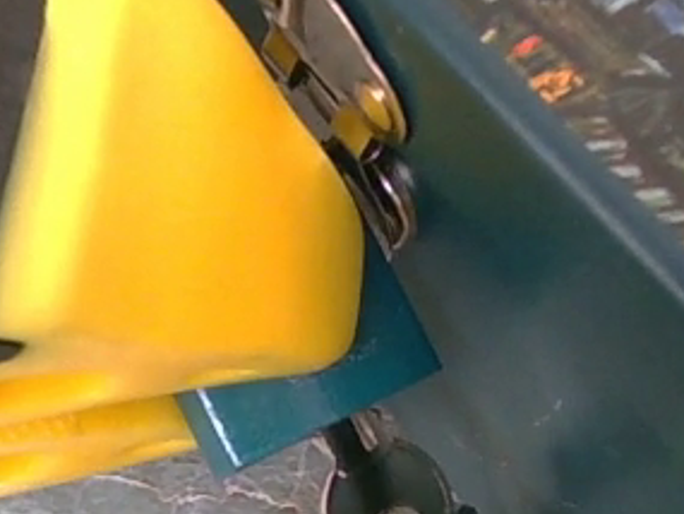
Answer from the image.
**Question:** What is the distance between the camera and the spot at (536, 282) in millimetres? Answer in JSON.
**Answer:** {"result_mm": 78}

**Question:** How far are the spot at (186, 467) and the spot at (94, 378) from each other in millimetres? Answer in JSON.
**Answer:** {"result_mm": 95}

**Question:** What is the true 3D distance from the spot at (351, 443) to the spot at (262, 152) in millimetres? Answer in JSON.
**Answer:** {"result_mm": 86}

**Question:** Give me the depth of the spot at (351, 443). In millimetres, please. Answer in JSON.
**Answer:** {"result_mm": 151}

